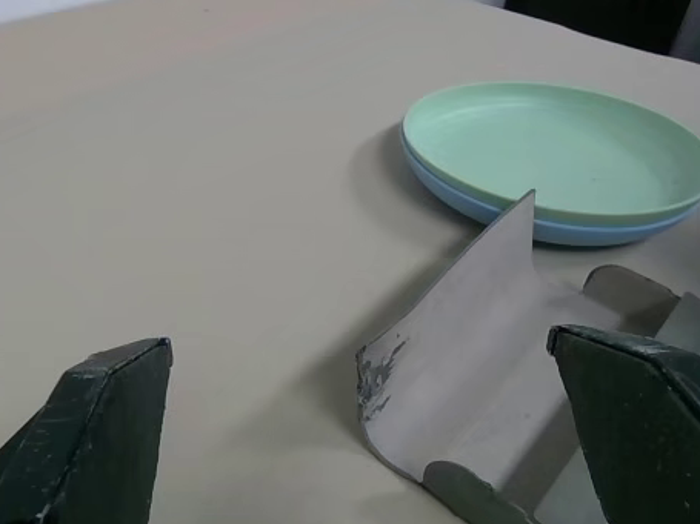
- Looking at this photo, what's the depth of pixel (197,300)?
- 28.9 centimeters
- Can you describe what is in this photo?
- A pale green plate sits on top of a blue one towards the upper right. In front of them is a grey, curved object that looks like an open sleeve or case, with dark scuff marks near one corner. Two dark gripper fingers reach in from the lower left and lower right.
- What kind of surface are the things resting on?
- A plain, light beige tabletop
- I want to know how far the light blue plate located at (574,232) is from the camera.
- 33.1 centimeters
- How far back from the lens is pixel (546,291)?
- 31.5 centimeters
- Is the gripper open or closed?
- Open
